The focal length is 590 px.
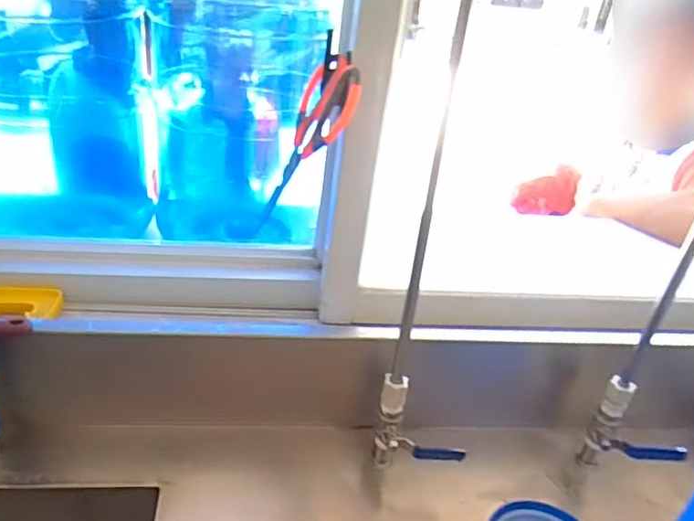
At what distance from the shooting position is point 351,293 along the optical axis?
73.2 cm

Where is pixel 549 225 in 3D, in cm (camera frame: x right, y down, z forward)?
(39.8, -7.0, 120.3)

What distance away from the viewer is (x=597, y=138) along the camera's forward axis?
1.575 meters

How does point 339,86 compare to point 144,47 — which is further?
point 144,47

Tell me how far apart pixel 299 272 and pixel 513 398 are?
40.2cm

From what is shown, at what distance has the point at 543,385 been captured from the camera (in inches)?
35.60

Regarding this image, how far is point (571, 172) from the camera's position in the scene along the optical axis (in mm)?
1617

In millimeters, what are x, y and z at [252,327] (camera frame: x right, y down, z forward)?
(-115, 81, 713)

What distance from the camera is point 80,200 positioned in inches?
37.94

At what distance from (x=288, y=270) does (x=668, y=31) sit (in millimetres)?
1135

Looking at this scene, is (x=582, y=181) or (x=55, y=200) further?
(x=582, y=181)

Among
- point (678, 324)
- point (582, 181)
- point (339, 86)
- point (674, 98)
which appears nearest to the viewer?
point (339, 86)

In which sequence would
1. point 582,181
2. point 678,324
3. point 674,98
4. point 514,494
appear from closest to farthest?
point 514,494 < point 678,324 < point 674,98 < point 582,181

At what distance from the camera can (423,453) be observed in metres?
0.666

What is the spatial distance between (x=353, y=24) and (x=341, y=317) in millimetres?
344

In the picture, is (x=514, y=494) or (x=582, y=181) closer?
(x=514, y=494)

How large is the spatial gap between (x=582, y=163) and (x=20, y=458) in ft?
4.766

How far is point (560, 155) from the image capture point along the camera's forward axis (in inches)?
64.50

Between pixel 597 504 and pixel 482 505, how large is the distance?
154mm

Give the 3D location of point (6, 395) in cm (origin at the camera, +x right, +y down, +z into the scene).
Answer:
(-40.5, 16.0, 68.1)

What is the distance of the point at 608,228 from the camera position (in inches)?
44.21

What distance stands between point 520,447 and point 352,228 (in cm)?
38.1

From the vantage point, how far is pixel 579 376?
2.669ft
